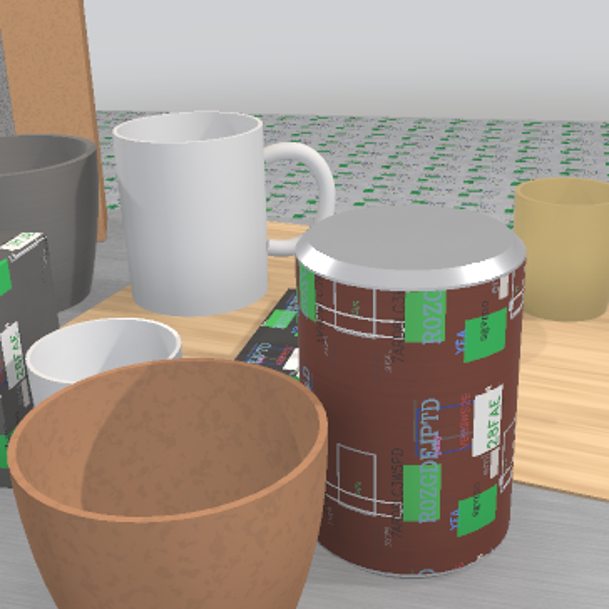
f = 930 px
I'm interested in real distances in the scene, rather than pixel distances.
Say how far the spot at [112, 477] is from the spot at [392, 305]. 0.118 m
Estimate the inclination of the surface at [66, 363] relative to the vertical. 4°
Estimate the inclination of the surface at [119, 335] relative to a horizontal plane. 88°
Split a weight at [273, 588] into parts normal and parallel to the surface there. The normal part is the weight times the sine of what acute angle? 11°
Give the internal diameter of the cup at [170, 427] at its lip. 0.088 m
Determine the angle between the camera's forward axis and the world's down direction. 67°
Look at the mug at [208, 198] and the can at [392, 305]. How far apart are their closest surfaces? 0.171 m
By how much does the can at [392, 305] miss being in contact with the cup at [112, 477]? 0.004 m
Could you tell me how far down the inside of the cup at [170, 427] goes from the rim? 0.065 m
